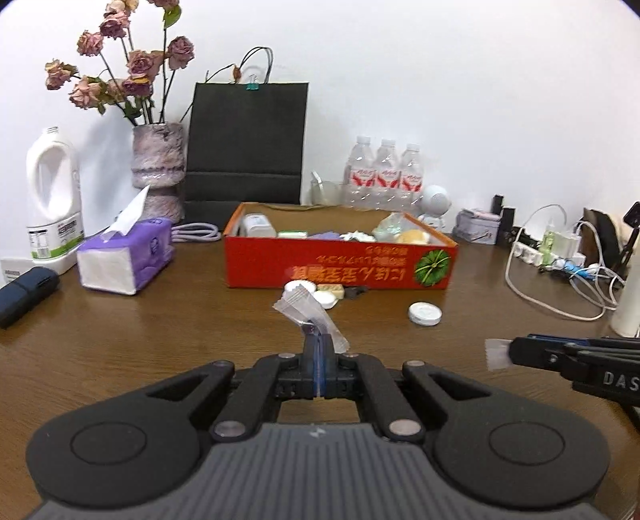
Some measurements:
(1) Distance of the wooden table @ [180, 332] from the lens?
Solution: 28.2cm.
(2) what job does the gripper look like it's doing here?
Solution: Probably picking up or sorting small tabletop items.
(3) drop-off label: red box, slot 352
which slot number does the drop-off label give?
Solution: The label gives slot 352.
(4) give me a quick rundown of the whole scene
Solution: A black gripper reaches over a brown wooden table toward an open red box of small items, with some white round lids and a clear plastic piece nearby. Behind the box are a black paper bag, a vase of dried flowers and three clear bottles against a white wall. A tissue pack and a white jug sit on the left, with white cables on the right.
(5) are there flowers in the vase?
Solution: Yes, there are.
